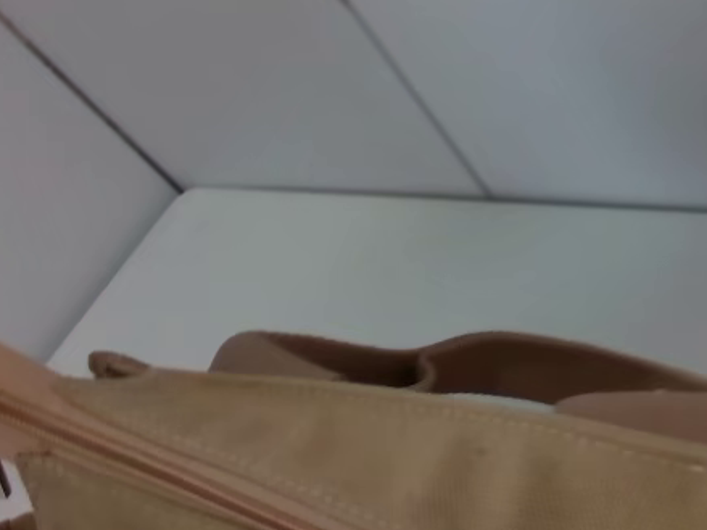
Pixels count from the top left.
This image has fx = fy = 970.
> I'm wondering how far the spot at pixel <45, 197> is from the spot at pixel <379, 124>. (in centimetres)
Just about 36.8 cm.
> What's the length of the vector from the spot at pixel <131, 131> to the spot at pixel <116, 321>? (in centimetres)
17.4 cm or so.
> How far from the camera would you say the spot at pixel <45, 197> is? (in centimetres)
It's about 87.0 cm away.
> What's the camera depth reading for the spot at pixel <116, 321>? (in centimetres)
Close to 83.8 cm.
> I'm trying to figure out if the spot at pixel <379, 124> or the spot at pixel <232, 234> is closer to the camera. Which?
The spot at pixel <379, 124> is nearer.
